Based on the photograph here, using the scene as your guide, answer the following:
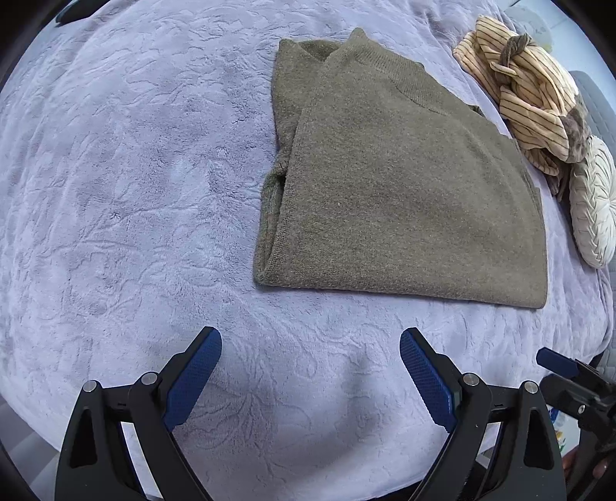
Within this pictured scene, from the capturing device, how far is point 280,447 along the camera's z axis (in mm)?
125

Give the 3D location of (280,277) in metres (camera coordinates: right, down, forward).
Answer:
(-0.016, 0.009, 0.136)

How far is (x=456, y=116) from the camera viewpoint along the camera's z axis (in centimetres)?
21.4

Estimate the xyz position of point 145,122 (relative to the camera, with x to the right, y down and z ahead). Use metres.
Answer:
(-0.128, -0.109, 0.129)

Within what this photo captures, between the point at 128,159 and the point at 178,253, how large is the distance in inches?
3.42

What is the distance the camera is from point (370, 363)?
154 mm

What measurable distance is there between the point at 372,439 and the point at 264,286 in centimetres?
14.5

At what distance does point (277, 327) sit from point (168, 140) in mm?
155

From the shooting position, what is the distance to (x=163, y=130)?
13.4 centimetres

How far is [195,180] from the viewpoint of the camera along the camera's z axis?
0.460 feet

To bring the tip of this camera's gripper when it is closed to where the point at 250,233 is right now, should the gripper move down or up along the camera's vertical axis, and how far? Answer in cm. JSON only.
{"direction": "up", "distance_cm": 5.3}

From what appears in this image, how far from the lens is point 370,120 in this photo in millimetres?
164

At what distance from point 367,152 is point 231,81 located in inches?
5.23

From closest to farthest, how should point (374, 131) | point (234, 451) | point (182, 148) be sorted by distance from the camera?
point (234, 451) < point (182, 148) < point (374, 131)

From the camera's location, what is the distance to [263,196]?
0.15 m

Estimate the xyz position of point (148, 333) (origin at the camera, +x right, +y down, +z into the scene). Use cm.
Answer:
(-10.1, 4.5, 11.9)

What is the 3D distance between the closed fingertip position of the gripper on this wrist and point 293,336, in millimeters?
20

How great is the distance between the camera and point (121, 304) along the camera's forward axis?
11.6 cm

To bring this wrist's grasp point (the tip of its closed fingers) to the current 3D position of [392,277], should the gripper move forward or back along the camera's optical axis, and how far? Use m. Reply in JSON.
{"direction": "forward", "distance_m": 0.025}

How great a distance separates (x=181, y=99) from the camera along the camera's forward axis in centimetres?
13.9

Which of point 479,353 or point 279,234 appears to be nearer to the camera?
point 279,234

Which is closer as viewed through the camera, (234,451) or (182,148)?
(234,451)

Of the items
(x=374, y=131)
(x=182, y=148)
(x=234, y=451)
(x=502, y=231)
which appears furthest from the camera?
(x=502, y=231)

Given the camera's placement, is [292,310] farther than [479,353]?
No

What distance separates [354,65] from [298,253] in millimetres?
186

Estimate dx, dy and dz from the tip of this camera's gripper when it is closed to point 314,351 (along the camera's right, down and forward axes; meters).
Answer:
(0.004, 0.024, 0.015)

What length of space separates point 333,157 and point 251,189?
0.06 m
